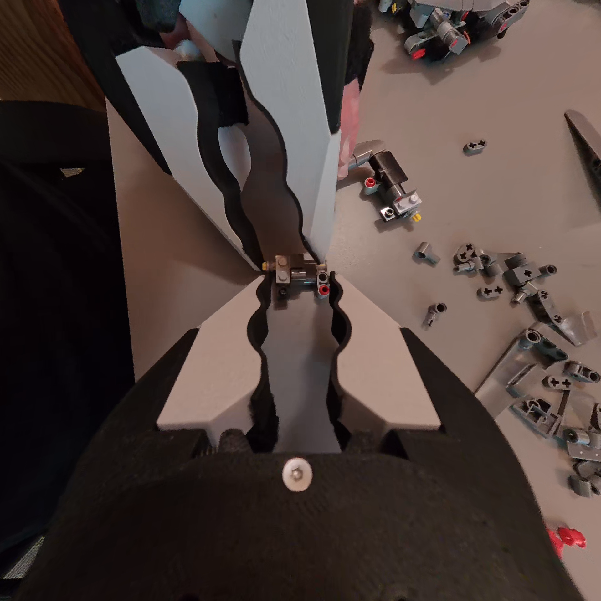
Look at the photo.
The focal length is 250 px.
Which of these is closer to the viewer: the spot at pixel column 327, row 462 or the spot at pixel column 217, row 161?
Of the spot at pixel column 217, row 161 and the spot at pixel column 327, row 462, the one nearer the lens is the spot at pixel column 327, row 462.
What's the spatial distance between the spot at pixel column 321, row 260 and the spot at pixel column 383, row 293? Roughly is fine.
As the crow flies, the spot at pixel column 321, row 260 to the spot at pixel column 383, row 293 is 5cm.
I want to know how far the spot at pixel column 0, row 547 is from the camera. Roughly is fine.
The distance between the lens and the spot at pixel column 0, row 547 is 16cm.
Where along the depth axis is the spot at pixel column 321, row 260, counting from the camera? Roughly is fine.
From the viewpoint of this photo, the spot at pixel column 321, row 260 is 14cm away.
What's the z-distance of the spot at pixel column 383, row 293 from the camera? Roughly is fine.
The spot at pixel column 383, row 293 lies at roughly 16cm from the camera.
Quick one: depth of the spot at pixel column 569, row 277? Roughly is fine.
From where the picture was taken, the spot at pixel column 569, row 277 is about 17cm away.
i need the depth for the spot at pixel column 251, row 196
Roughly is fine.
The distance from the camera to the spot at pixel column 251, row 196 is 17cm.
